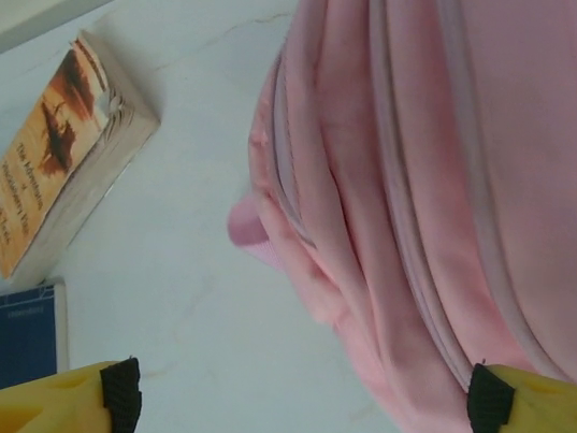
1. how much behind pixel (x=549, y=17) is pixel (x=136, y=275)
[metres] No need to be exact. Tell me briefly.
That's about 0.16 metres.
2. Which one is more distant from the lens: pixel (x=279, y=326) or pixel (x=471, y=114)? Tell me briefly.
Pixel (x=279, y=326), it's more distant.
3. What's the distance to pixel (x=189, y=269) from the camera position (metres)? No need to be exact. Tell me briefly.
It's 0.27 metres away.
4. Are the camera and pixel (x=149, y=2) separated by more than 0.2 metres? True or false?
True.
